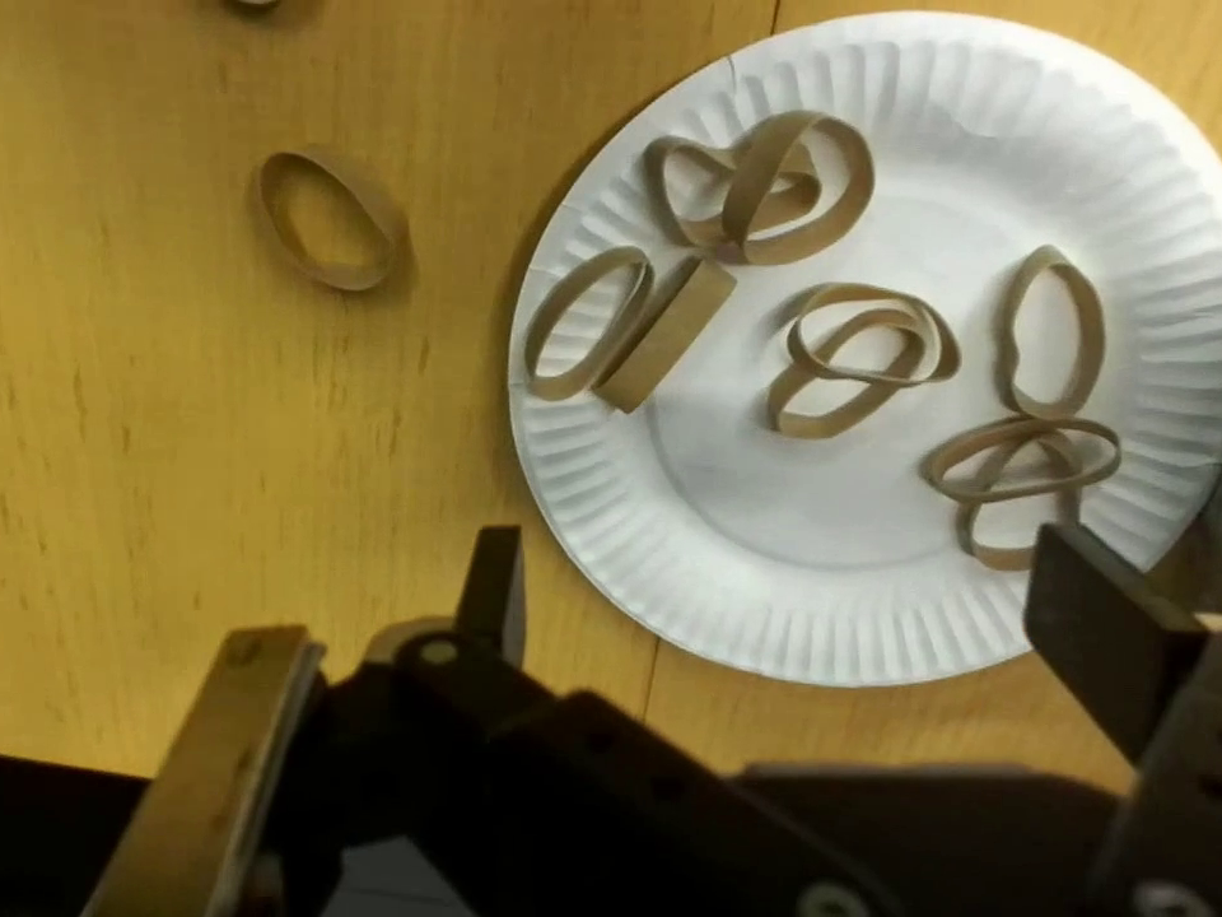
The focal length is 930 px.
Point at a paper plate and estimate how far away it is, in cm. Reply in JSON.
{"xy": [805, 510], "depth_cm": 33.1}
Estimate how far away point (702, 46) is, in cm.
26.0
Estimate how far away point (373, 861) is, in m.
0.460
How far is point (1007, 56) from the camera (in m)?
0.249
